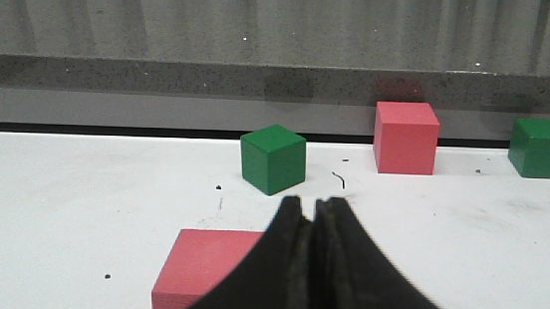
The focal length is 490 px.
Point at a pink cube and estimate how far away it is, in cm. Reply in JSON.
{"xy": [406, 127], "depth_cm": 50.1}
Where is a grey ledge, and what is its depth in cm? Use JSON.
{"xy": [101, 50], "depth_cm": 58.1}
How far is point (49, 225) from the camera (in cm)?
42.2
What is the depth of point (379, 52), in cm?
62.0
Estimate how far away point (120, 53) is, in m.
0.57
